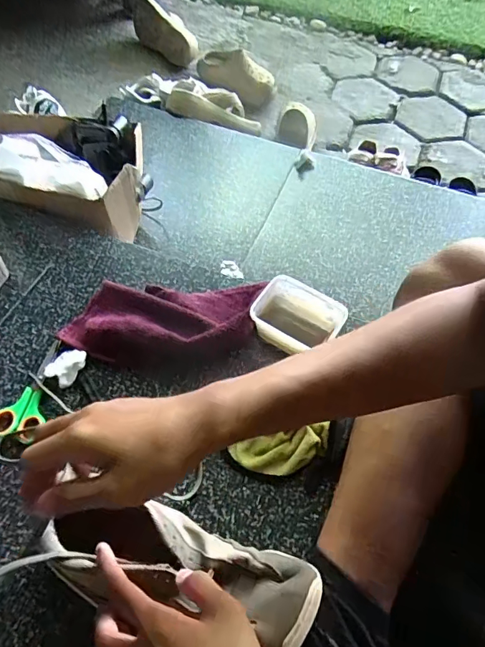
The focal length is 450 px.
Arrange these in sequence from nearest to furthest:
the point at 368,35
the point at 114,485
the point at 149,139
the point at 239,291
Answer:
the point at 114,485 < the point at 239,291 < the point at 149,139 < the point at 368,35

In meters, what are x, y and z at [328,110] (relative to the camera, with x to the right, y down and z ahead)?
(0.256, -0.631, 1.342)

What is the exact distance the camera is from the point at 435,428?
15.91 inches

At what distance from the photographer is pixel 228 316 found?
61.1 centimetres

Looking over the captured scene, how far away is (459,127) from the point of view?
1335 millimetres

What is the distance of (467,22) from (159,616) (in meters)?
1.87

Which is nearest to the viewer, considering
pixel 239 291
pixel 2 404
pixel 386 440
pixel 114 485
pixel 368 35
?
pixel 114 485

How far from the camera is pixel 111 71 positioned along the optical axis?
138.5cm

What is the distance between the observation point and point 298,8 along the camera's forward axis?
64.73 inches

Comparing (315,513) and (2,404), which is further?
(2,404)

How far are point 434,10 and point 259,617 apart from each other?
6.122 ft

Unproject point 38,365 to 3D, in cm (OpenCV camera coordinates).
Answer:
(-26.2, 5.4, 58.2)

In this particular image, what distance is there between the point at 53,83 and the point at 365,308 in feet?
3.81

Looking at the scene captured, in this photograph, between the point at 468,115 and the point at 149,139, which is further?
the point at 468,115

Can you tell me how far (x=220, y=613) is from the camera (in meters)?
0.32

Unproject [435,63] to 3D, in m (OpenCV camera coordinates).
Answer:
(0.628, -0.845, 1.474)

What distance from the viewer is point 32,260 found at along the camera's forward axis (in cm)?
67.1

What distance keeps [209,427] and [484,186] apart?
1.19m

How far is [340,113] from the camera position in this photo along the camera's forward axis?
1.34 metres

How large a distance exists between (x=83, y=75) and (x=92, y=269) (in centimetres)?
100.0

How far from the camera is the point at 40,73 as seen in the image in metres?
1.34

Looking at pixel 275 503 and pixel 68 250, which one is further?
pixel 68 250

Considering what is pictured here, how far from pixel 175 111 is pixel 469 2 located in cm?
116.3
